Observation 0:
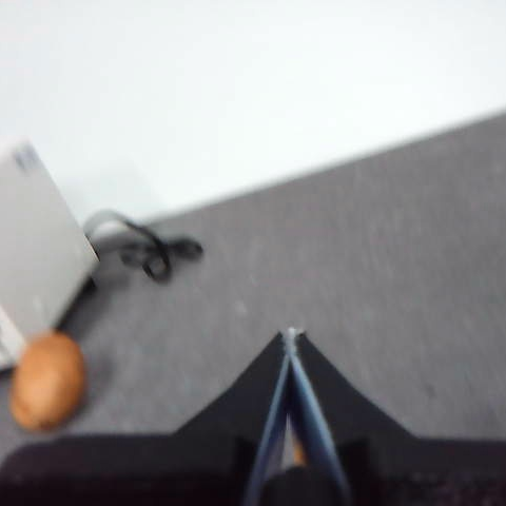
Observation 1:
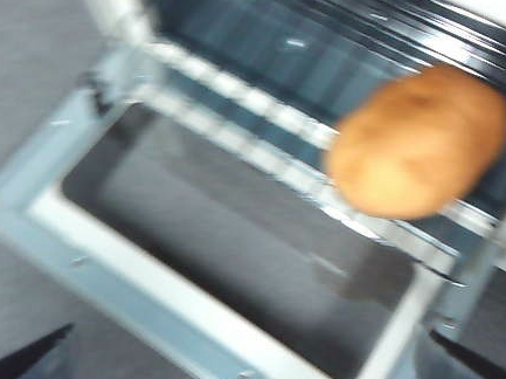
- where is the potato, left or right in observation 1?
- right
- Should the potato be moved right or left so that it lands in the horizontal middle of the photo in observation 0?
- right
